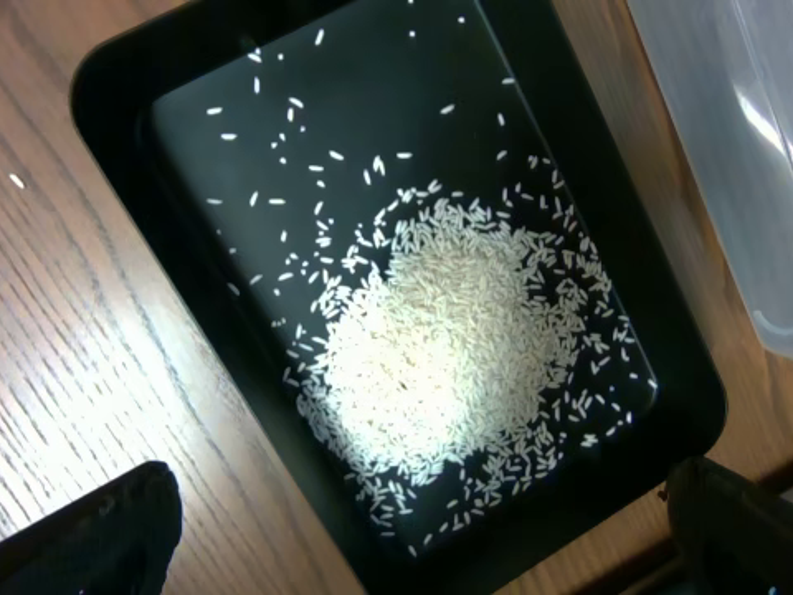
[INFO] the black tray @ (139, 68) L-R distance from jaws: left 10.9 cm
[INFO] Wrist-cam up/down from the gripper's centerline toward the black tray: up
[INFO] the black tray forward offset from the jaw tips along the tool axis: 15.4 cm
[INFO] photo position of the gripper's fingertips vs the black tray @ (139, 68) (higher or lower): lower
